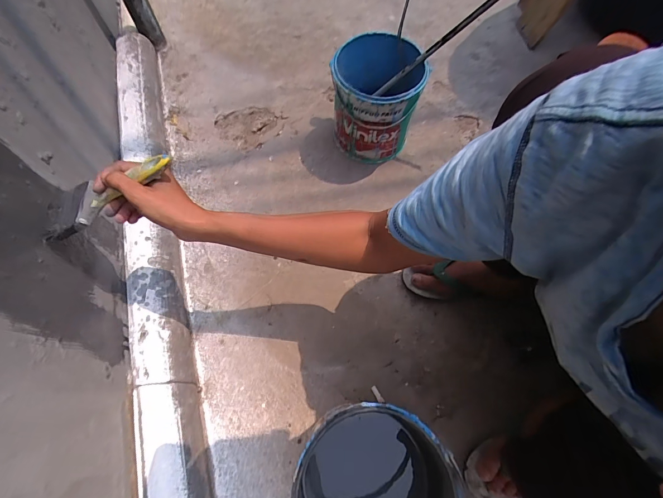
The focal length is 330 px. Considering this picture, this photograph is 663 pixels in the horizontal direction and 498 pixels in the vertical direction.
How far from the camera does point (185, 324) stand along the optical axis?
568 mm

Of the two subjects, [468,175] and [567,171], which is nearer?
[567,171]

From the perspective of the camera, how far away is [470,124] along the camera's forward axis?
32.86 inches

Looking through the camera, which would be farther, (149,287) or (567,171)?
(149,287)

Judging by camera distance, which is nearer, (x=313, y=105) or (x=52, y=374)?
(x=52, y=374)

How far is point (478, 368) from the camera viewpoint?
58.1 cm

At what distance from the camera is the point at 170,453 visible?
459mm

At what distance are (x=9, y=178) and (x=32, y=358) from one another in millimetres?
208

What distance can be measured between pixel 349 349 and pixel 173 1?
1216mm

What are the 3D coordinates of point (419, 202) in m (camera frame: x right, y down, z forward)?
(0.086, -0.045, 0.318)

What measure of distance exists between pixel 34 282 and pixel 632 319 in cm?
56.8

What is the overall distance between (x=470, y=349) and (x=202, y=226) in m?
0.50

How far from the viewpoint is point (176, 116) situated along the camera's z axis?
2.712ft

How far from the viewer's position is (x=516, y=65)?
934 mm

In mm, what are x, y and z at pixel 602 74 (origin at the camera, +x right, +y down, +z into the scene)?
(163, -105, 197)

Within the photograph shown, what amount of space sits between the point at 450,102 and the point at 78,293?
0.90 m

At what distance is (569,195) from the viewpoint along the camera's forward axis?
20.5cm

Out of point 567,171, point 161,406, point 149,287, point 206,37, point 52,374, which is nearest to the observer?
point 567,171

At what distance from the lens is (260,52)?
0.93m

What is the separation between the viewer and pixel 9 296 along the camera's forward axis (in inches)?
13.27

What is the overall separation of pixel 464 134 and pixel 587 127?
692mm

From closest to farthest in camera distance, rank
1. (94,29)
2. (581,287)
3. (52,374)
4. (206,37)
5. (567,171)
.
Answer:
(567,171) → (581,287) → (52,374) → (94,29) → (206,37)

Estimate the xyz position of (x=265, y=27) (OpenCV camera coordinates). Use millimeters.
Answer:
(-193, -652, 962)
